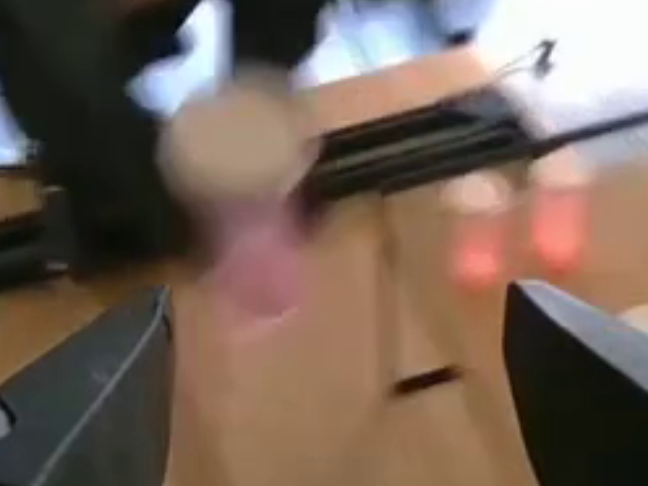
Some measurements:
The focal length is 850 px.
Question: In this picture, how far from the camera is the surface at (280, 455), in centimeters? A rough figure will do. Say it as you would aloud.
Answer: fifty-six centimetres

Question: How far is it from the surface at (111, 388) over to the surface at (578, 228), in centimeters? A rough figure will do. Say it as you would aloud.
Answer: forty centimetres

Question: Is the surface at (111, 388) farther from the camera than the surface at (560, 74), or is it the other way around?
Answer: the surface at (560, 74)

